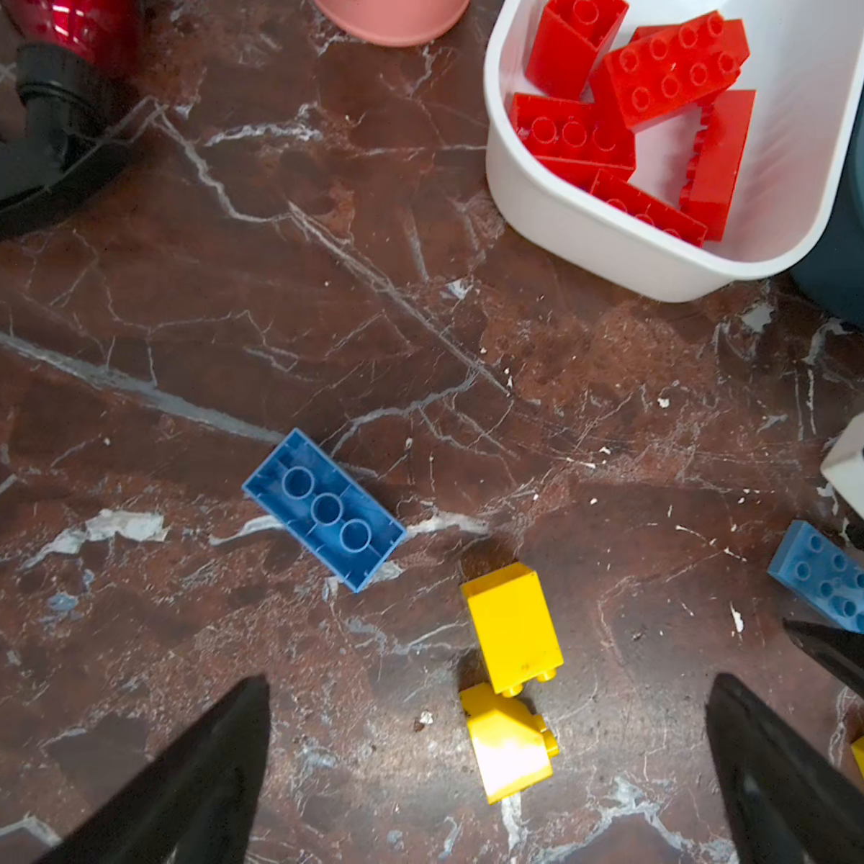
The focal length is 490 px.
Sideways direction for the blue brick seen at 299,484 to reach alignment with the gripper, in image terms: right.
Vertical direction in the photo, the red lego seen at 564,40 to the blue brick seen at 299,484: down.
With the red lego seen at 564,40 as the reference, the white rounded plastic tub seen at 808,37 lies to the right in the picture.
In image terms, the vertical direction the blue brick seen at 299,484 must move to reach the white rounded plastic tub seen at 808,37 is up.
